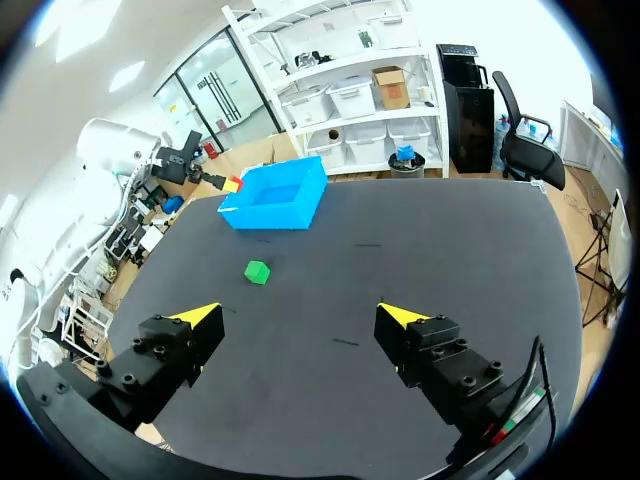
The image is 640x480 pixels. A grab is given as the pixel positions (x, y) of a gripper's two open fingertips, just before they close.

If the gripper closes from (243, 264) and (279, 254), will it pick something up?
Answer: No

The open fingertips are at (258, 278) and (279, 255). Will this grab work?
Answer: No

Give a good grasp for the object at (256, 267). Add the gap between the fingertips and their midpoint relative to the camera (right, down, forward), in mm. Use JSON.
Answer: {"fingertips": [[242, 279], [280, 269]], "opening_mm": 82, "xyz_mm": [-87, 75, 374]}

